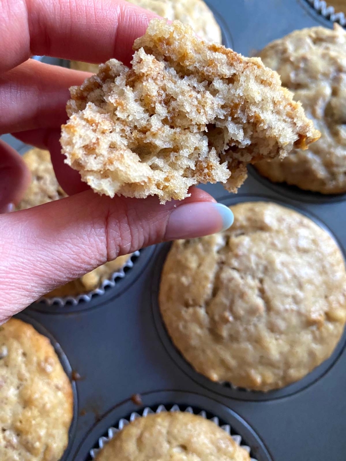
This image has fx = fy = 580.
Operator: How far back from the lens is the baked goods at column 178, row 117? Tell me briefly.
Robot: It's about 0.163 m away.
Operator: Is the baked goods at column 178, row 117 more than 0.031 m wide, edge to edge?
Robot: yes
